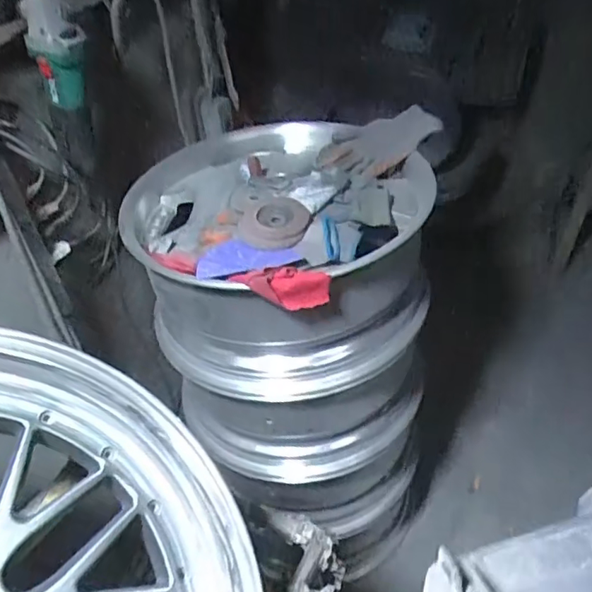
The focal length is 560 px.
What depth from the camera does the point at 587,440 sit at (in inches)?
67.44

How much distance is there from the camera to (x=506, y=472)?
158.1 cm

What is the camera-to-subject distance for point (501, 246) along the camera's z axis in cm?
157.5

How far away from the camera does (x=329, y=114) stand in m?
2.178

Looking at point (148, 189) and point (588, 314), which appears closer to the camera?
point (148, 189)

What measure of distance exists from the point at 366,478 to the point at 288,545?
0.534 meters

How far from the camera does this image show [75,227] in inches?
38.26

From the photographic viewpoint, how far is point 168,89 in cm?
111.4

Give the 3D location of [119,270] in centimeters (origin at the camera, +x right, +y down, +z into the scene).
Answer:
(-33.9, -4.8, 107.3)

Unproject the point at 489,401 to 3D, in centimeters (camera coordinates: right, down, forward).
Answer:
(57.1, 31.1, 165.2)

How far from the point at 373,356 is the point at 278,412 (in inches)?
7.09

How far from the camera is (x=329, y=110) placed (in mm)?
2165

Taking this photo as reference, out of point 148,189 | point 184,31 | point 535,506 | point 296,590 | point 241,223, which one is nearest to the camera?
point 296,590

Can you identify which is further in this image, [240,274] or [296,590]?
[240,274]

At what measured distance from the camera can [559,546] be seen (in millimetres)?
393

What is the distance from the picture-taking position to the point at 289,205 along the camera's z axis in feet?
2.713

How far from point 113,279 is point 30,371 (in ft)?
1.970

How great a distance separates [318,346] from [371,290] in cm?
11.7

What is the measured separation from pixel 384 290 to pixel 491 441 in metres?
0.959

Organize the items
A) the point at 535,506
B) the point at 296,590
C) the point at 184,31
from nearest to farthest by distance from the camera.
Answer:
1. the point at 296,590
2. the point at 184,31
3. the point at 535,506

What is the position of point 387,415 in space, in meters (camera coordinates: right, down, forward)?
(0.168, 0.220, 1.033)

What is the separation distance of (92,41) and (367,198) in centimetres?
53.2

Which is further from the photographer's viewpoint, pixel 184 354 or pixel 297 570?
pixel 184 354
